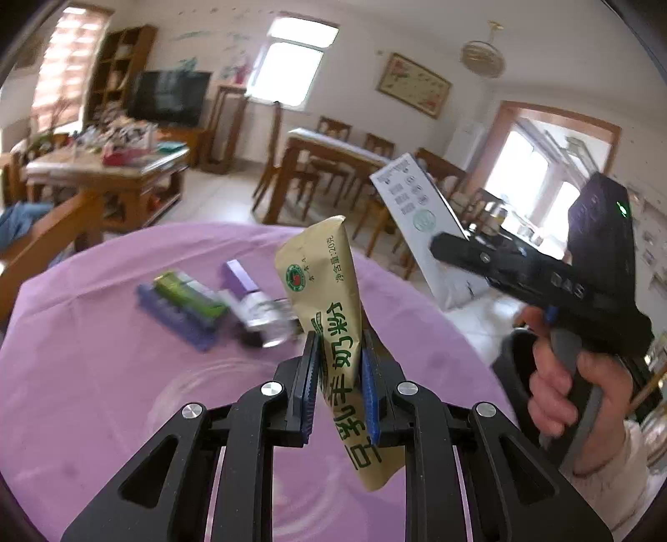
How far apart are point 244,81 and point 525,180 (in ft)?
14.486

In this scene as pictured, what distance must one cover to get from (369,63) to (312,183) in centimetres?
199.3

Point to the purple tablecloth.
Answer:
[84,355]

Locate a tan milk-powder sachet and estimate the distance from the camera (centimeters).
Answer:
(329, 292), 11.8 centimeters

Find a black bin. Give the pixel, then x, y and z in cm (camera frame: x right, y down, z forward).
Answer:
(515, 367), at (28.3, 13.9, 31.7)

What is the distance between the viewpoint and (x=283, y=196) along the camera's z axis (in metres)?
1.886

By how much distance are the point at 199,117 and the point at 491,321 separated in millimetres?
3800

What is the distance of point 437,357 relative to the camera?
0.288m

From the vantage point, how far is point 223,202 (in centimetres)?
204.2

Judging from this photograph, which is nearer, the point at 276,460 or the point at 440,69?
the point at 276,460

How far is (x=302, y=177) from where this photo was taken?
2.032 metres

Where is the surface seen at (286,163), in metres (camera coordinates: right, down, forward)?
(-0.360, -0.851, 1.730)

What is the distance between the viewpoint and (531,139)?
2.773 metres

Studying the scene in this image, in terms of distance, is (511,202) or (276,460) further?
(511,202)

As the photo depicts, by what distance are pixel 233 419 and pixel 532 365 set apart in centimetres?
61.5

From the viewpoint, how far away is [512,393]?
0.294 meters

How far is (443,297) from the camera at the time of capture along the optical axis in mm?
187

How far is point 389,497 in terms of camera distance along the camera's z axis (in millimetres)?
139

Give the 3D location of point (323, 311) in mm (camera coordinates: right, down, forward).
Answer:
(-5, 15, 119)
